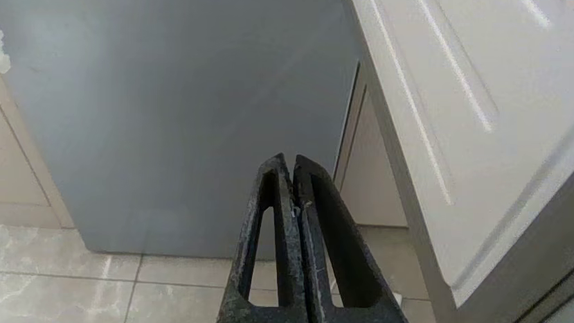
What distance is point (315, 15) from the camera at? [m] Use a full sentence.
Point (315, 15) lies at roughly 0.714 m from the camera.

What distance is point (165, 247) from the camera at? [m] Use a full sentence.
Point (165, 247) lies at roughly 1.161 m from the camera.

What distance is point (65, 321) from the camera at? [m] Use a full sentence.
Point (65, 321) lies at roughly 1.042 m from the camera.

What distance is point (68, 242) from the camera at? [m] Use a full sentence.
Point (68, 242) lies at roughly 1.198 m from the camera.

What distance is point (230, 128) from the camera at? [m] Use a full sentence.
Point (230, 128) lies at roughly 0.868 m from the camera.

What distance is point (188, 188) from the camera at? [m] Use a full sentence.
Point (188, 188) lies at roughly 0.993 m from the camera.

